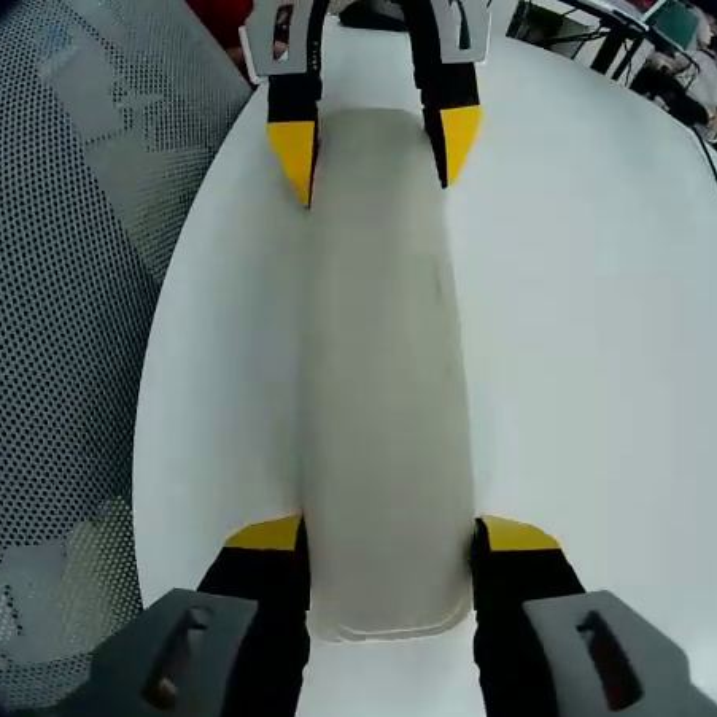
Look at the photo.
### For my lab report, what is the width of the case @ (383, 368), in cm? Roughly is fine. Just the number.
5

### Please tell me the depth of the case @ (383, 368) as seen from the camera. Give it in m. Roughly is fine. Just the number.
0.11

